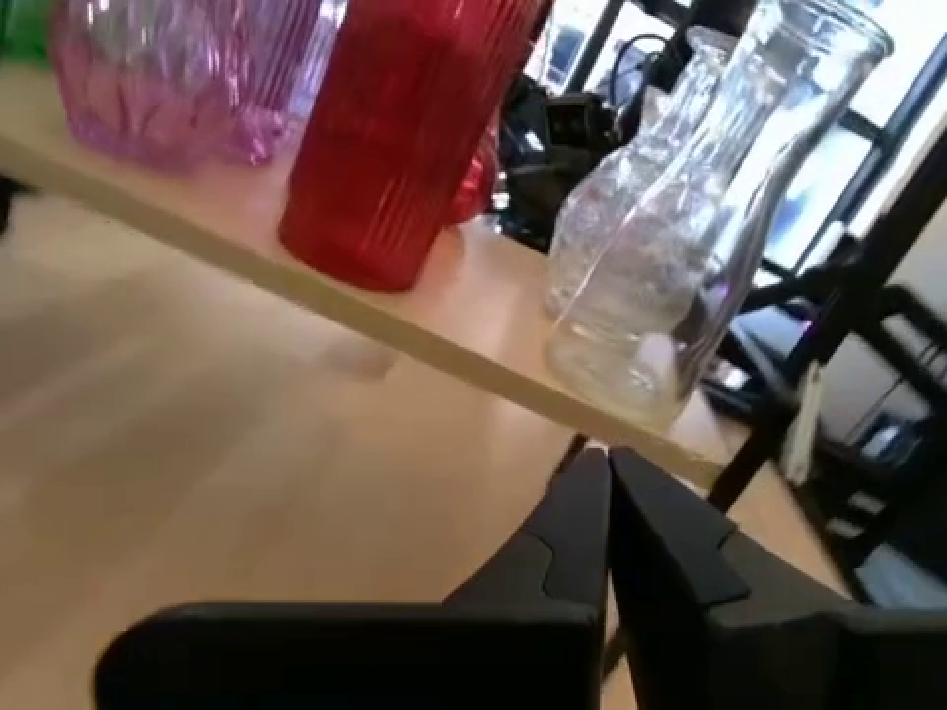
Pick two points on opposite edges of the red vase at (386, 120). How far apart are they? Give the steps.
True size ≈ 5.3 cm
Endpoints: (319, 96), (473, 151)
Size in pixels = √((473 - 319)² + (151 - 96)²) = 164 px
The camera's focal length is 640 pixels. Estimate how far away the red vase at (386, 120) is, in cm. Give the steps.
Distance from the camera = focal length · true size / size in pixels = 640 · 5.3 / 164 = 20.7 cm
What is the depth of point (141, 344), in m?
0.370
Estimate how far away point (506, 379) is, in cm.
21.7
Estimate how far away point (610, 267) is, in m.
0.252
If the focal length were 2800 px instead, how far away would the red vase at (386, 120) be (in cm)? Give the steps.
Distance from the camera = focal length · true size / size in pixels = 2800 · 5.3 / 164 = 90.5 cm
